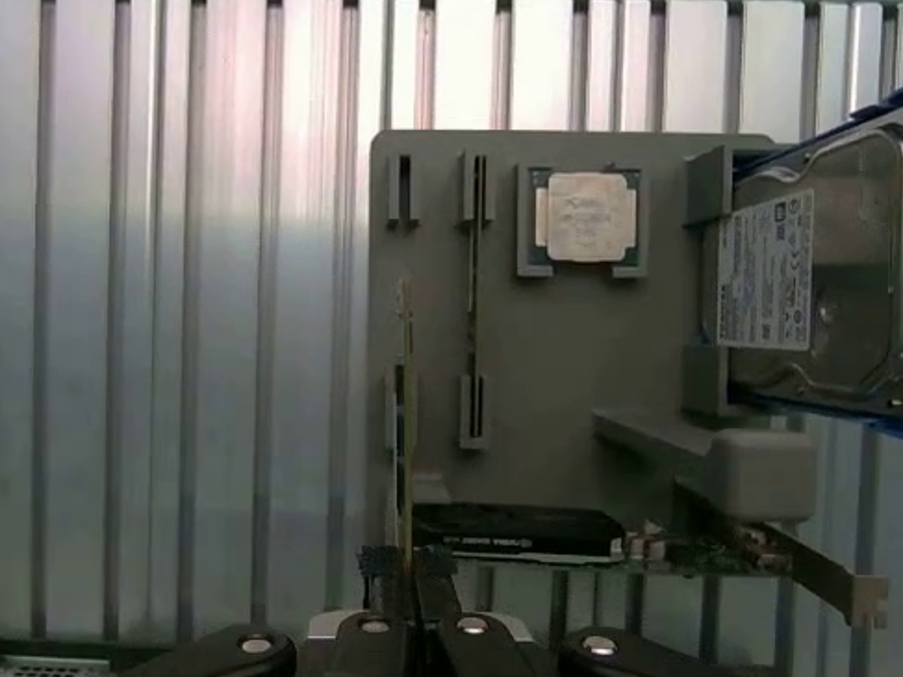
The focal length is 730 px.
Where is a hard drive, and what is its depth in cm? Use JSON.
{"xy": [822, 299], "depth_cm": 26.9}
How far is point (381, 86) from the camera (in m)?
0.381
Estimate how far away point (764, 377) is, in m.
0.309
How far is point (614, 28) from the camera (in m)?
0.380
